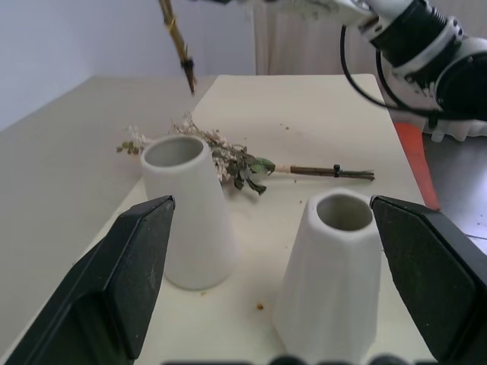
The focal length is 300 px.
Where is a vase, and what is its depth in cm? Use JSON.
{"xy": [178, 167], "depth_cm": 22.3}
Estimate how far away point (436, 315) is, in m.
0.069
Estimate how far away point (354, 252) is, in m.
0.153
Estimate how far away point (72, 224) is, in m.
0.382
